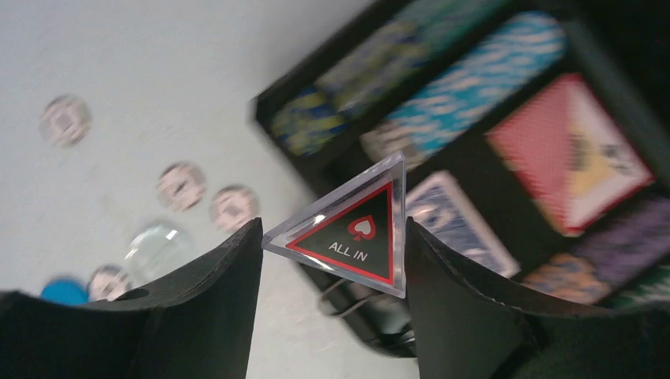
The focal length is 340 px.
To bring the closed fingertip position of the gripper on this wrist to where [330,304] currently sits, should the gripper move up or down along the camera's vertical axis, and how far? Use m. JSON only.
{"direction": "down", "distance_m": 0.082}

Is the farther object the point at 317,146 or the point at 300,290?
the point at 300,290

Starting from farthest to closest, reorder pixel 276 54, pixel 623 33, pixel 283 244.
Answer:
pixel 276 54
pixel 623 33
pixel 283 244

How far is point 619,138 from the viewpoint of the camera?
228 millimetres

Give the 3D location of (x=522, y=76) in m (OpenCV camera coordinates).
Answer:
(0.121, -0.075, 0.222)

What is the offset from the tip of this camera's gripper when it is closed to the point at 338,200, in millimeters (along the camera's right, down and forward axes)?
(2, -12, 6)

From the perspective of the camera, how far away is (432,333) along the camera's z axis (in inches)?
4.10

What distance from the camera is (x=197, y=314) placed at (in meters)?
0.075

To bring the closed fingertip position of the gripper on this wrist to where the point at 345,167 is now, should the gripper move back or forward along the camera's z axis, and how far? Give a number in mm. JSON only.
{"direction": "forward", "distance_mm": 99}

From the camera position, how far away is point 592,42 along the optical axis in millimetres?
223

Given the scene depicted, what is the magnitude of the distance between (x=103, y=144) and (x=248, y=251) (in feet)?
0.881

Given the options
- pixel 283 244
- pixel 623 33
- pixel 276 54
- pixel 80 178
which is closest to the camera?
pixel 283 244

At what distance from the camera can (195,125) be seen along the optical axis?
29.9cm

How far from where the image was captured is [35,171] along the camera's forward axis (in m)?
0.311

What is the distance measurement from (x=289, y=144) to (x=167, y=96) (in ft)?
0.463

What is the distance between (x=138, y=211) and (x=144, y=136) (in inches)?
2.71

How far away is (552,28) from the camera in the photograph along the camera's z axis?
0.704ft

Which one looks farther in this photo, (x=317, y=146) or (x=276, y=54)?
(x=276, y=54)

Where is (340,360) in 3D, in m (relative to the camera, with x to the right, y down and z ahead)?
(0.003, 0.161, 0.319)

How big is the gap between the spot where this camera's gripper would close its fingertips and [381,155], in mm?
94

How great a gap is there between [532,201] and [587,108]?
71 mm

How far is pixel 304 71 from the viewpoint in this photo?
239 mm

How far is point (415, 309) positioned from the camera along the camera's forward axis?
12.6 cm

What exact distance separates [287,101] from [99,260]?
24.4 cm

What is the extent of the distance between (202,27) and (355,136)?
168 millimetres

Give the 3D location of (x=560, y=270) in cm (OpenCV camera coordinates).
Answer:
(15.6, 5.7, 23.6)

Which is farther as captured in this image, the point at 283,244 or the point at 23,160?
the point at 23,160
